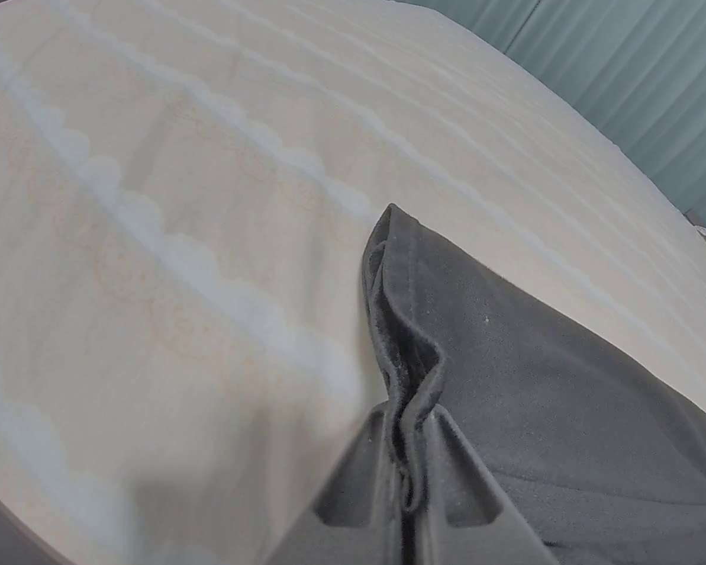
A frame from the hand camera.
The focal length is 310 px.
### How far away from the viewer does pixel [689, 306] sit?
27.0 cm

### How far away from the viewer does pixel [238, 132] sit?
14.6 cm

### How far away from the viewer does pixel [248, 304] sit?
10.6 cm

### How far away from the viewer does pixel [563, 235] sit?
21.3 cm

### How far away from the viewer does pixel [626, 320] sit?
18.5 cm

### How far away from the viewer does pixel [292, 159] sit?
14.9 cm

